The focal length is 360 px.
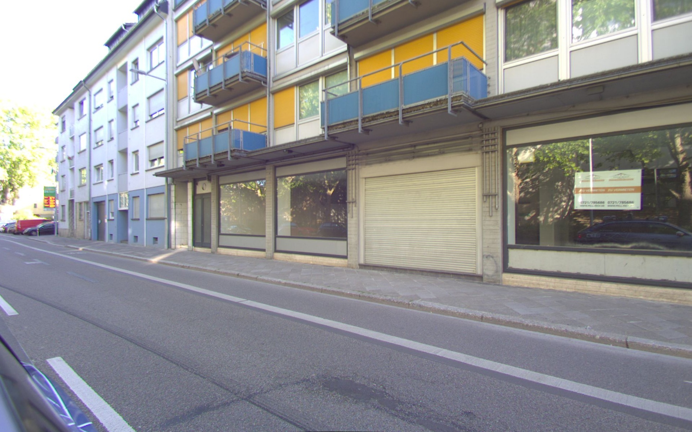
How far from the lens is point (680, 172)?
1225cm

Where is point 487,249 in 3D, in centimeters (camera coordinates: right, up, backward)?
(326, -75, -798)

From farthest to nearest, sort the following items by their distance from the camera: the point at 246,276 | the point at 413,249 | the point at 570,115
the point at 246,276, the point at 413,249, the point at 570,115

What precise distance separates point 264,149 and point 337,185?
8384 mm

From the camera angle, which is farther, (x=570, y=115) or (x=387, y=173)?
(x=387, y=173)

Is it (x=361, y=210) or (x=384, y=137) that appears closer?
(x=384, y=137)

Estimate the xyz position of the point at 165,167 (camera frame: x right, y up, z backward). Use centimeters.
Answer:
(-899, 235, -1851)

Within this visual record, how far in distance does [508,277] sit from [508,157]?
2541 mm

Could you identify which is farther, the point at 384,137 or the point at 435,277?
the point at 384,137

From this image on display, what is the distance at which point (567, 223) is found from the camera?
44.6 feet

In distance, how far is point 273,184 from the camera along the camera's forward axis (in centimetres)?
1314

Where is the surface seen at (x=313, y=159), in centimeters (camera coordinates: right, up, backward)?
(-88, 175, -1176)

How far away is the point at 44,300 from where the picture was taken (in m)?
7.09

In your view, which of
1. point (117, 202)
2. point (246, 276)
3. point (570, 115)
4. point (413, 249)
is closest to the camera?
point (570, 115)

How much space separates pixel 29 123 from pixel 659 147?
3922 inches

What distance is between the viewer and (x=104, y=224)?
27532 millimetres

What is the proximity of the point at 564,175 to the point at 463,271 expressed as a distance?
6976 millimetres

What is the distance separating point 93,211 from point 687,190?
3736 cm

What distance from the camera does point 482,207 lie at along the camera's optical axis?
812cm

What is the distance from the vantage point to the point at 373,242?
1020 centimetres

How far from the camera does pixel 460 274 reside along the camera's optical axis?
27.7 feet

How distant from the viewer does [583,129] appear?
6.89 metres

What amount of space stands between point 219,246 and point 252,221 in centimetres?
205
